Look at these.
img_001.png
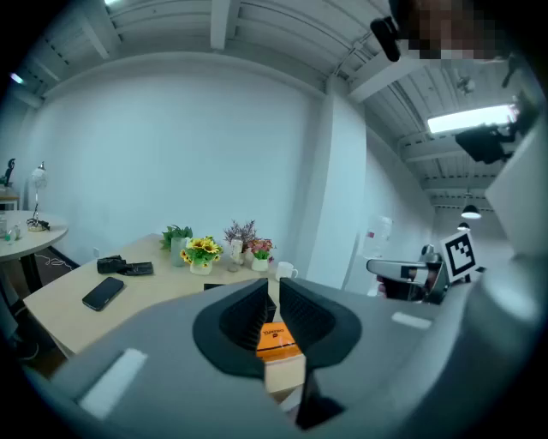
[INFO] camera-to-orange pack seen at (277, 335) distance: 23.5 centimetres.
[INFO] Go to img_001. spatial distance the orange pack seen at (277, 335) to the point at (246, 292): 27.1 centimetres.
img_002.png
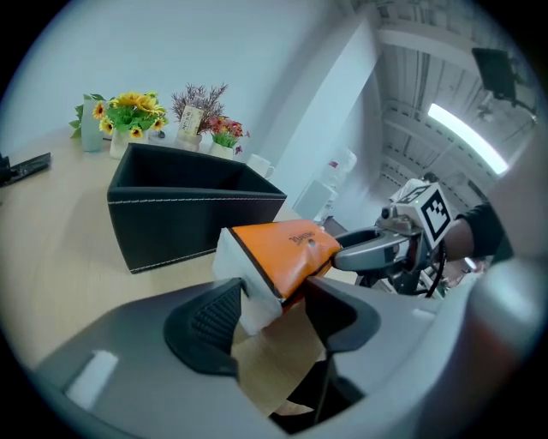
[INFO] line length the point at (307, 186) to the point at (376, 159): 299.9 centimetres.
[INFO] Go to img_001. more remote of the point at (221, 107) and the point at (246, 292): The point at (221, 107).
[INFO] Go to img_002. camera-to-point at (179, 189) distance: 8.4 centimetres.
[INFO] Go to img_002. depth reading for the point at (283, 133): 84.4 centimetres.
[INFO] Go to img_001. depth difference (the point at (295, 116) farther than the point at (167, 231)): 49.9 centimetres.
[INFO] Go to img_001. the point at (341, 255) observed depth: 111.4 centimetres.
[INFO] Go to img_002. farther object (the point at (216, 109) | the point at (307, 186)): The point at (307, 186).
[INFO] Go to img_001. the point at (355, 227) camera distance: 115.1 centimetres.
